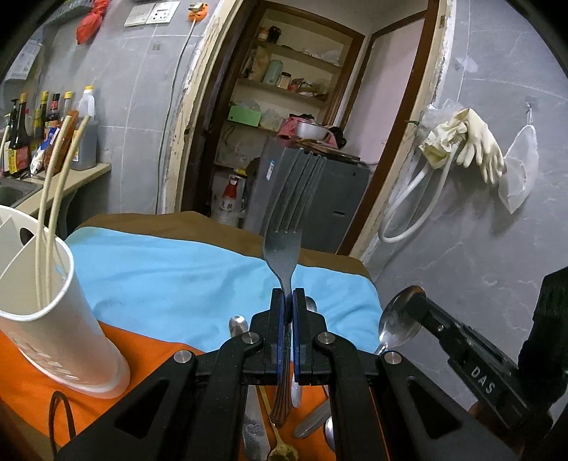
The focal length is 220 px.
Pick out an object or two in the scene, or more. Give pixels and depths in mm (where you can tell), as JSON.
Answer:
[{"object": "fork", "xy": [284, 245], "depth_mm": 123}, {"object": "white cup", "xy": [53, 312]}, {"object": "orange cloth", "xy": [149, 358], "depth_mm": 149}, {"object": "spoon", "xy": [398, 319], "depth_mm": 159}]

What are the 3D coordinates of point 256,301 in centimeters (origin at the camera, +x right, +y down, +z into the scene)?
(-3.6, 7.5, 25.6)

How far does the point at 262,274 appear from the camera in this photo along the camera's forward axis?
0.950ft

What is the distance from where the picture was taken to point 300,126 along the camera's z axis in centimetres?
117.3

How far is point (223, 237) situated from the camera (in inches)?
13.05

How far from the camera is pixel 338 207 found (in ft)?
3.68

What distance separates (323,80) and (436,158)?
62.04 inches

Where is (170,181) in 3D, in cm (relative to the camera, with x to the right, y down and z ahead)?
(-34.8, -17.6, 57.7)

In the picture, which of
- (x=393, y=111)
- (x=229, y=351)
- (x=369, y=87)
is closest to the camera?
(x=229, y=351)

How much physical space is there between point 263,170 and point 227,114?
749mm

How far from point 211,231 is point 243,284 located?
11.7cm

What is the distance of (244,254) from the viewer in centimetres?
30.8

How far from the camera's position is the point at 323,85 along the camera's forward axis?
5.073ft

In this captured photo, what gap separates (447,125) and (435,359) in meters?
0.72

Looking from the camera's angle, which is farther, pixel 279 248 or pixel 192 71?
pixel 192 71

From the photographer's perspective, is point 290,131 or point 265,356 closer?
point 265,356

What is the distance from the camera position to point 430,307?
139 mm

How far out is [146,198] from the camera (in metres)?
0.57
